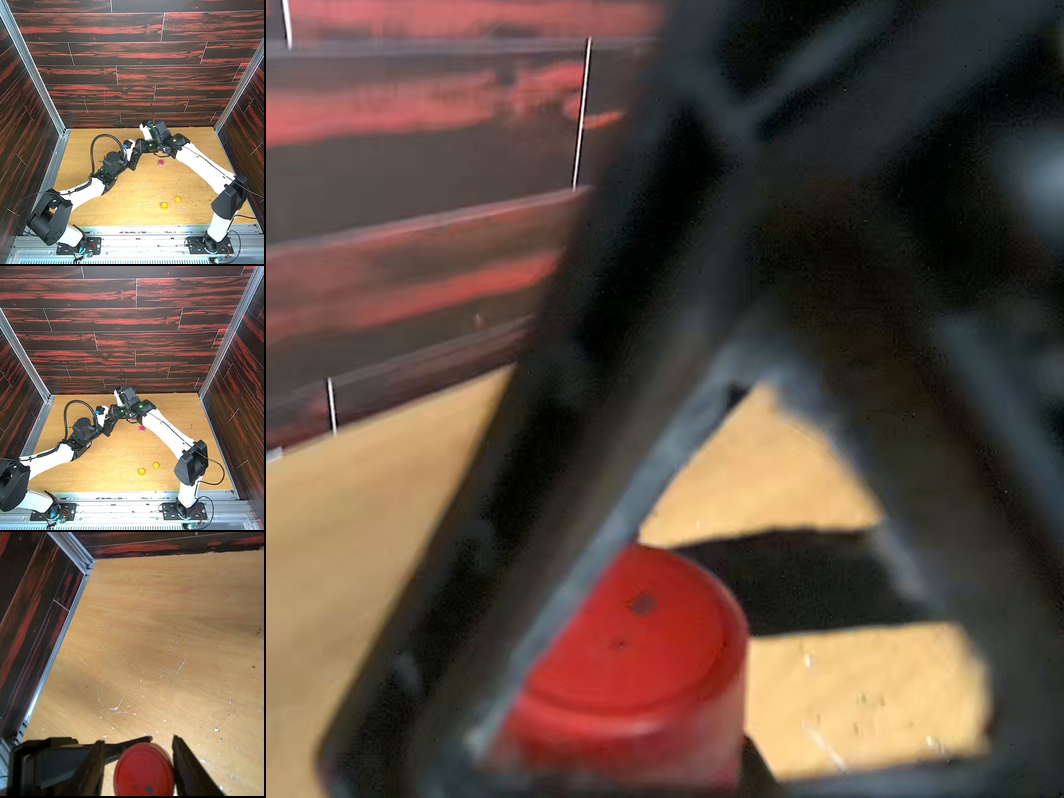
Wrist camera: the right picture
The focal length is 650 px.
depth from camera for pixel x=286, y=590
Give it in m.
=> 0.365
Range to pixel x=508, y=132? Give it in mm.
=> 482
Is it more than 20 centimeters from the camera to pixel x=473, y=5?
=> yep
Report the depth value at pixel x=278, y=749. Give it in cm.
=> 29.8
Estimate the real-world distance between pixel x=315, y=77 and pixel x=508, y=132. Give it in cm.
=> 14.9
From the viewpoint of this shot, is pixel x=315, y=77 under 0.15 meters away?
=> nope
